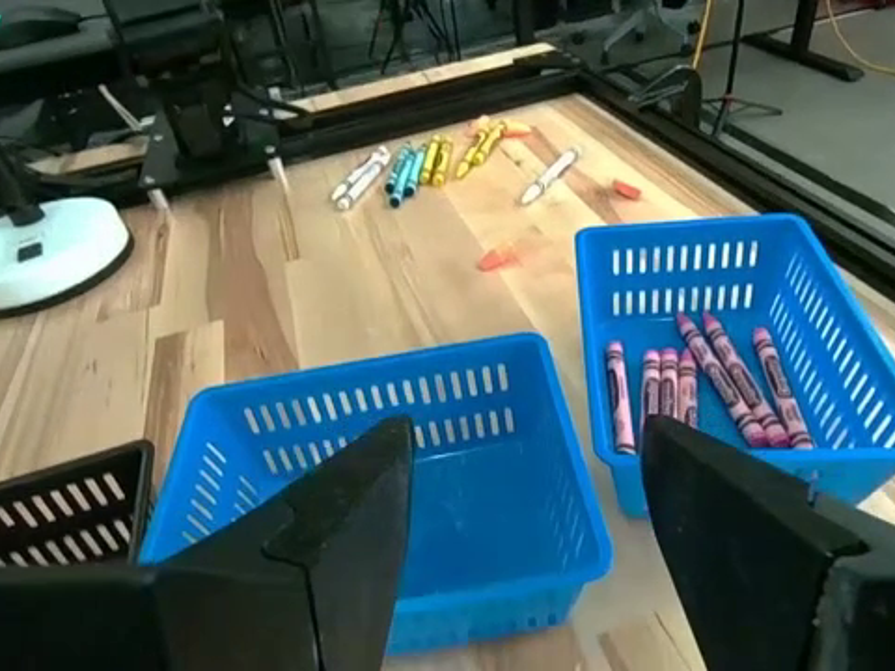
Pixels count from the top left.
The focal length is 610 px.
Relative to the hand, does the pink crayon at [763, 345] fall on the left or right? -> right
In gripper-forward terms, how far away is the blue basket at [508, 550] from the tips? Give it in cm. Number only. -> 10
Determine the axial distance between the fingertips and the pink crayon at [763, 345]. Give it in cm. Number only. -> 19
